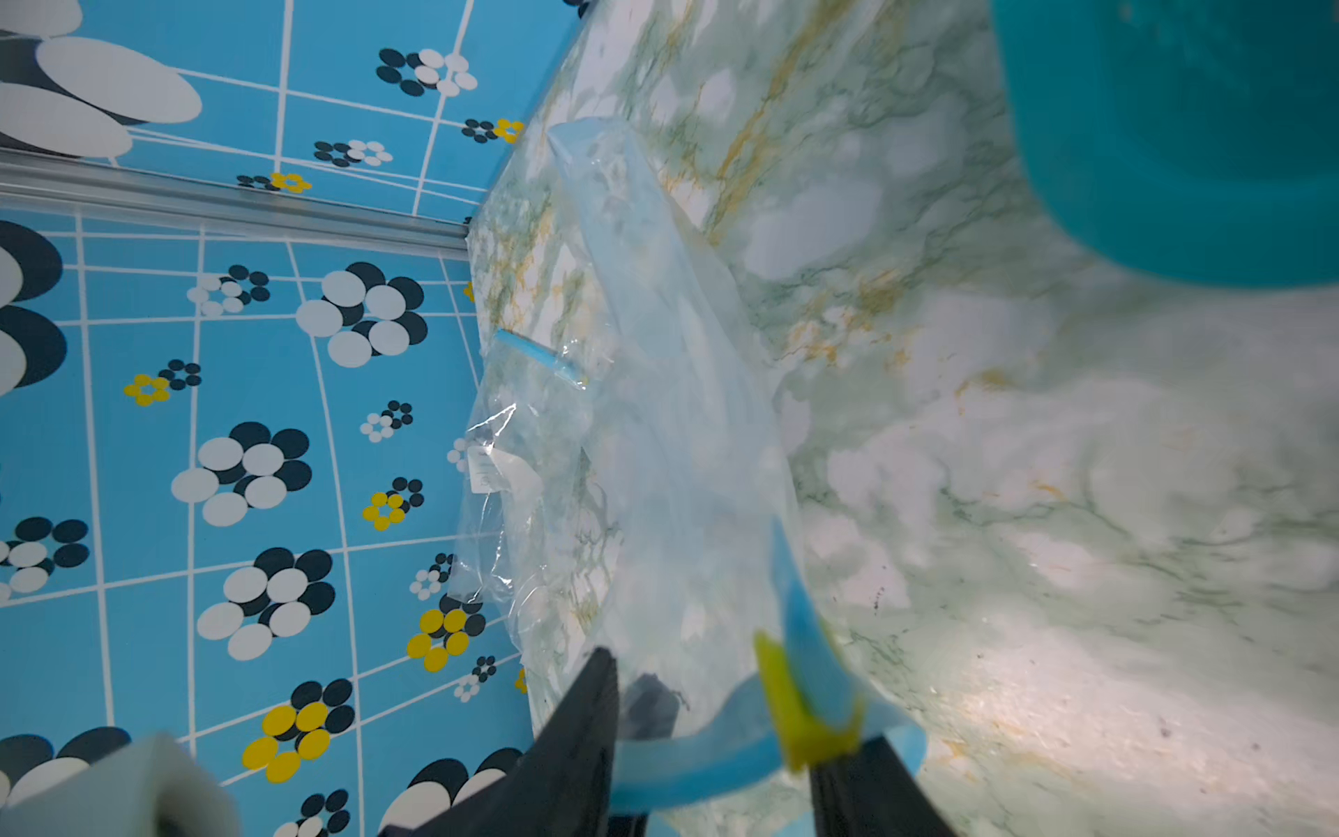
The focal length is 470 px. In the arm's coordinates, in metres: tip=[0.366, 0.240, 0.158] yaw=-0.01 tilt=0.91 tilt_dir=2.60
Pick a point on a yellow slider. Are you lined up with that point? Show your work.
Yellow slider: at (797, 711)
Where the gripper would land, going straight down: (967, 528)
Gap right in the image ~ 0.025 m, after correcting for the viewing angle (in raw pixels, the point is left of the landing spot)
Gap up in the image ~ 0.007 m, after correcting for the viewing angle (in raw pixels, the point is below the landing spot)
Image right, in the arm's axes = (cos(yaw), sin(yaw)) = (cos(-0.01), sin(-0.01)) = (1.000, -0.010)
Image up, in the arm's axes = (-sin(yaw), cos(yaw)) = (0.010, 1.000)
Move = gap right * image right + gap up * image up = 0.025 * (1.000, -0.010) + 0.007 * (0.010, 1.000) = (0.025, 0.007) m
New position = tip + move = (0.366, 0.240) + (0.025, 0.007) = (0.391, 0.247) m
Length of the move = sqrt(0.025**2 + 0.007**2) = 0.026 m
Lined up (within 0.02 m)? 0.026 >= 0.02, so no
